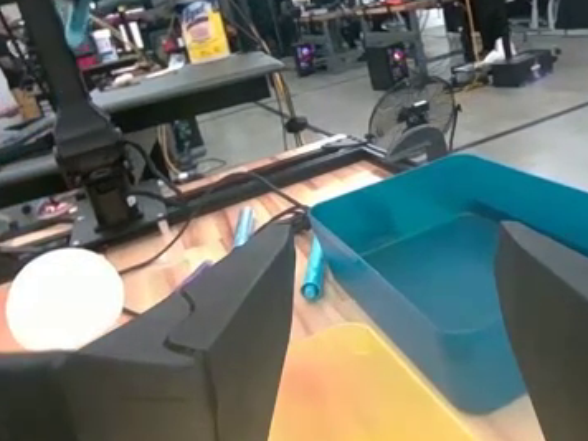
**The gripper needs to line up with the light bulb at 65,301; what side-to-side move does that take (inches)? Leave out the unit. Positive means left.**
+6.4

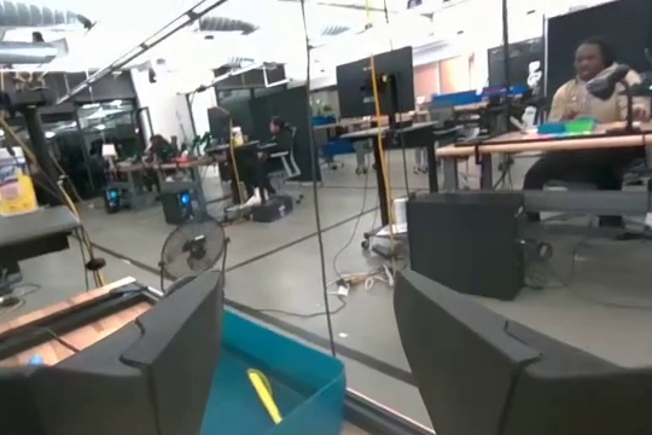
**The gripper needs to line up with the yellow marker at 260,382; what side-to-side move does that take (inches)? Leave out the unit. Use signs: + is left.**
+1.1

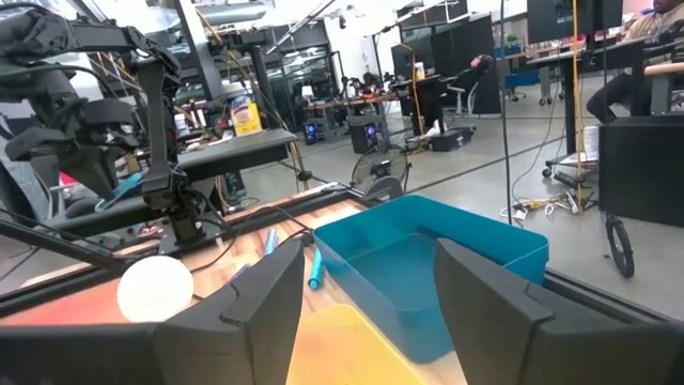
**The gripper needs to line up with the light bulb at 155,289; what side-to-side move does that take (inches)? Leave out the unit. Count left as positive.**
+6.3

